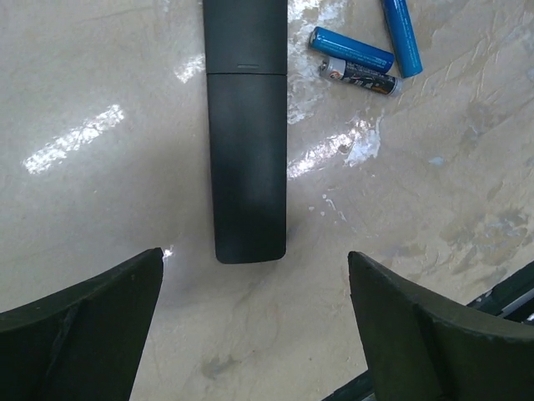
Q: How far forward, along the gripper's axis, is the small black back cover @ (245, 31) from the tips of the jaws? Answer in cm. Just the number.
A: 7.2
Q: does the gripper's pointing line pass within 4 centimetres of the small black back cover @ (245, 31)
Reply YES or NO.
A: NO
